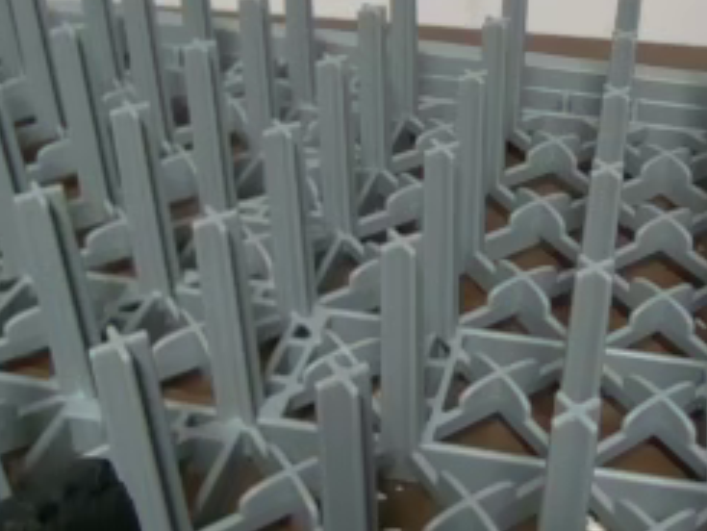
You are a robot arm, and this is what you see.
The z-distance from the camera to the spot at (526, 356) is 335 mm.
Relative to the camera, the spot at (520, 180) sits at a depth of 429 mm.
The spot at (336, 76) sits 359 mm from the camera.
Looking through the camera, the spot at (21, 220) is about 285 mm away.
